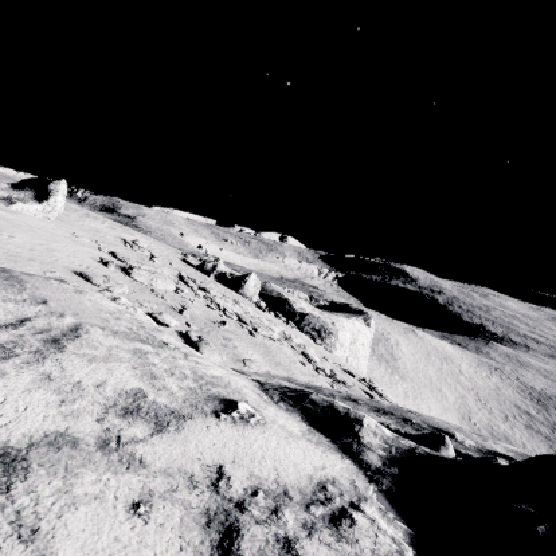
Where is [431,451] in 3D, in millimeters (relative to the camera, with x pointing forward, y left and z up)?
(9712, -3123, -3510)

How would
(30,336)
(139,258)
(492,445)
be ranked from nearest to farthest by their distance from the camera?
(30,336) → (492,445) → (139,258)

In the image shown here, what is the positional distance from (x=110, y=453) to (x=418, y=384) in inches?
2921

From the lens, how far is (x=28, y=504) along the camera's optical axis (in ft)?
14.0

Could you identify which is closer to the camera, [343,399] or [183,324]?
[343,399]

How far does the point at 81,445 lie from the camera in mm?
5271

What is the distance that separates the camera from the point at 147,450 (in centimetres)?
566

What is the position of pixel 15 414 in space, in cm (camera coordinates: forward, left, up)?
(526, 320, -163)

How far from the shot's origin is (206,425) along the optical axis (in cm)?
672

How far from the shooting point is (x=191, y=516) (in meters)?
4.97

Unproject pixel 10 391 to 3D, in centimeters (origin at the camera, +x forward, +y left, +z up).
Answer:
(560, 350, -146)

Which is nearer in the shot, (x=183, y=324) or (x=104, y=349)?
(x=104, y=349)

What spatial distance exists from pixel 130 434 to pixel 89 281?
36.8 feet

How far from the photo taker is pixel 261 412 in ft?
25.7

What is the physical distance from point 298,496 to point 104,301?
7.08 meters

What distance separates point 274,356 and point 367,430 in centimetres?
1357

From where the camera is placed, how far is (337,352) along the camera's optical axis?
46820 millimetres

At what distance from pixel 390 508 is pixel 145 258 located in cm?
2477

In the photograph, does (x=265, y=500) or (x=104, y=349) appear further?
(x=104, y=349)

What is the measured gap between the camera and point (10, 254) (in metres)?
13.7

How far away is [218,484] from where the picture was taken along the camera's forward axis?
5576mm

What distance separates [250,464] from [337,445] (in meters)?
2.46

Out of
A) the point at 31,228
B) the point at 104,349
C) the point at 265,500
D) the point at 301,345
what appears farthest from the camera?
the point at 301,345
